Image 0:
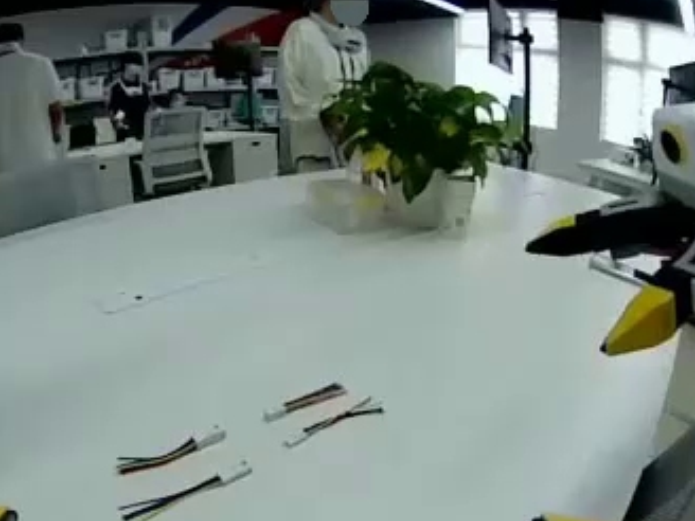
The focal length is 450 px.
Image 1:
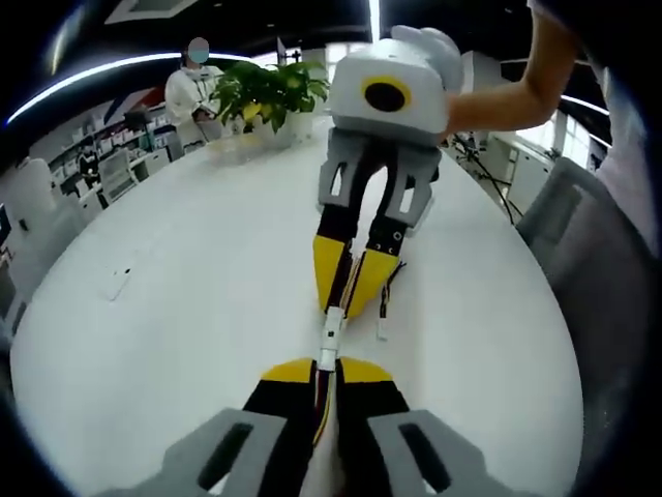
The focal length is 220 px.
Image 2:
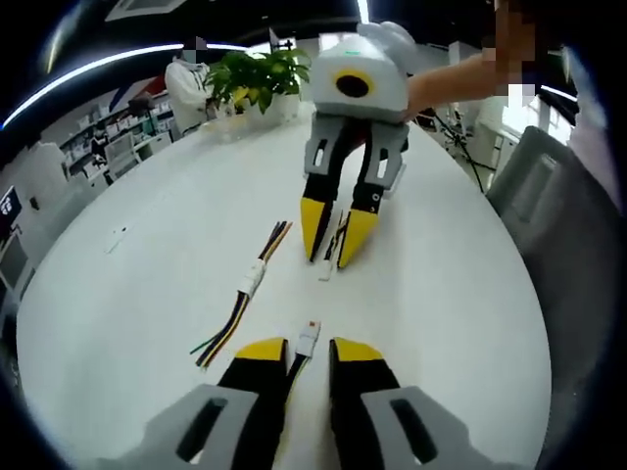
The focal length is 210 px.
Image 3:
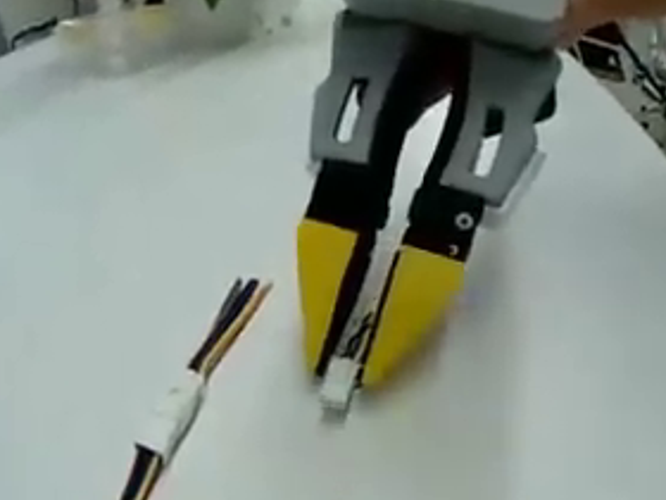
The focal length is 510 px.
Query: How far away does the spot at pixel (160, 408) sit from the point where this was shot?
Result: 0.5 ft
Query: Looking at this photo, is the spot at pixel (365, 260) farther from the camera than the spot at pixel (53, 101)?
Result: no
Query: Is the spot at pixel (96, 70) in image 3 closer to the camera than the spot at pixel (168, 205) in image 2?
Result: no
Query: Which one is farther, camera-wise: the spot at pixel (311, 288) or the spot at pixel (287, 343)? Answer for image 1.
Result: the spot at pixel (311, 288)
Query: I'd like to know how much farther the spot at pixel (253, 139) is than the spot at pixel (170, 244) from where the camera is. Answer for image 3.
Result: 0.4 ft
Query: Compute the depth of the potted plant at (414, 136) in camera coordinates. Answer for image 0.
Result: 2.7 ft
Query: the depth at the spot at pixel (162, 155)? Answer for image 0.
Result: 9.8 ft
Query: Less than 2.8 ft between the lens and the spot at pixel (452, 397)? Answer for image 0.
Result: yes
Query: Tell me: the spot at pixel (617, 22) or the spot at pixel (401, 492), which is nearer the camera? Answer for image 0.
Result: the spot at pixel (401, 492)
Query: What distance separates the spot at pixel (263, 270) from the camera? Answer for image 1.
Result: 0.7 ft
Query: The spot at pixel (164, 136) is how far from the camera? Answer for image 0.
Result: 9.8 ft
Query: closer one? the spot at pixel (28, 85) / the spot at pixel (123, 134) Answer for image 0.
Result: the spot at pixel (28, 85)
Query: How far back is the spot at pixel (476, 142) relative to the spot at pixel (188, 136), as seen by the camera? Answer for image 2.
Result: 4.5 ft
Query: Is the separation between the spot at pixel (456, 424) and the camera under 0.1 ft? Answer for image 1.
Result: no
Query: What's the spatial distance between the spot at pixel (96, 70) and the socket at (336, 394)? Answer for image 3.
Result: 2.1 ft
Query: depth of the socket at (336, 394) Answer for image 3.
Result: 0.5 ft
